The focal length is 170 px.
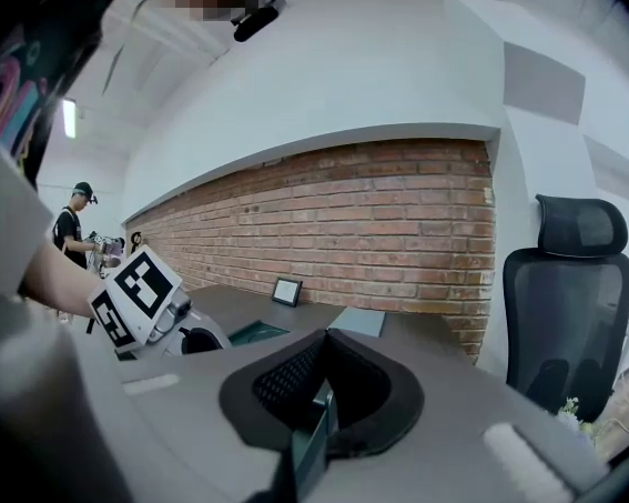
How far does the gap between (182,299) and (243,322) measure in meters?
0.438

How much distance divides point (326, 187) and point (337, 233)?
204 millimetres

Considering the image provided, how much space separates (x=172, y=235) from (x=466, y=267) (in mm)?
2056

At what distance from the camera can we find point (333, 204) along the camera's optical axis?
665mm

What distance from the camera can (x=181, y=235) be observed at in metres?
1.223

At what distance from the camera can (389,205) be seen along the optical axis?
0.571 m

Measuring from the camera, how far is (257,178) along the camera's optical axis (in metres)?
0.826

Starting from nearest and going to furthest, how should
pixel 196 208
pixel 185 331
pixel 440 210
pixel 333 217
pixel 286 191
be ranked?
pixel 185 331, pixel 440 210, pixel 333 217, pixel 286 191, pixel 196 208

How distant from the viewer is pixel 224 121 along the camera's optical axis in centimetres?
74.9

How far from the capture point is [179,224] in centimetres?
124.0

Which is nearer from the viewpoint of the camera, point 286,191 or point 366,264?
point 366,264

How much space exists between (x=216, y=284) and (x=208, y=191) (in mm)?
631

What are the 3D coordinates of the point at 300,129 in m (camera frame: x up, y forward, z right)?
(0.470, 0.561, -0.063)

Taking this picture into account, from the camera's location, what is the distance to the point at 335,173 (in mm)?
653

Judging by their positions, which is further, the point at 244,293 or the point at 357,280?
the point at 244,293

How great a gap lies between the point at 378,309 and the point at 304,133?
73.2 cm

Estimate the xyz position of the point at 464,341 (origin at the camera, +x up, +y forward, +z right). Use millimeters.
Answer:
(-356, 459, 572)

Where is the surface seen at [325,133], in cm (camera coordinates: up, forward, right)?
(41.9, 52.1, 3.4)

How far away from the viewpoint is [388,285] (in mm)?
586

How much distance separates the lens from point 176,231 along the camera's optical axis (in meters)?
1.264

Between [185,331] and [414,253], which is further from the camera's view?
[414,253]

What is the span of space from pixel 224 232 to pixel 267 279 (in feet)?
1.379

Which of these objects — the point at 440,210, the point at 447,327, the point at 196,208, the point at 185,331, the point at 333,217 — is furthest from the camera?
the point at 196,208
